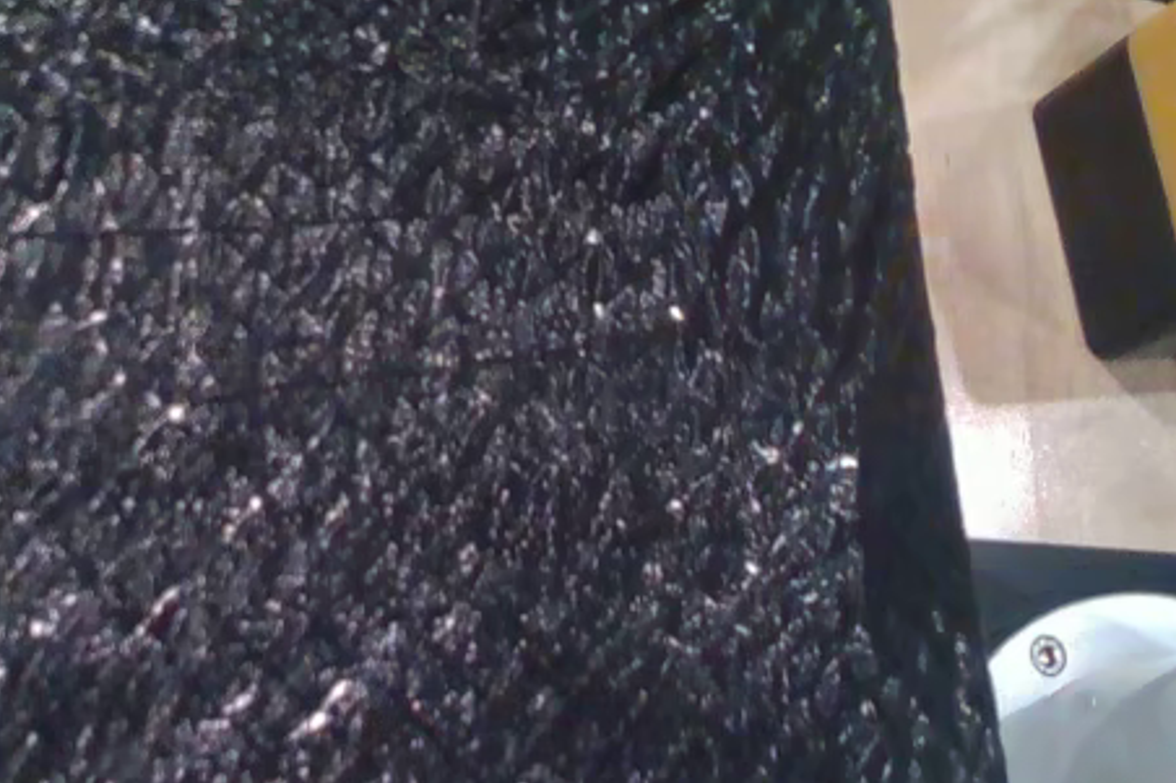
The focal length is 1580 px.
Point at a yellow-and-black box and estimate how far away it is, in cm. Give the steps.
Position in the image: (1130, 131)
Edges: (1127, 37), (1127, 355)
Size in pixels = 355 - 37 = 318 px
True size ≈ 7.1 cm
Distance from the camera = focal length × true size / size in pixels = 1580 × 7.1 / 318 = 35.3 cm
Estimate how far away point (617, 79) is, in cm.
25.9
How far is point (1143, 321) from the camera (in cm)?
36.0
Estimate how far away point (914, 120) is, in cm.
37.5
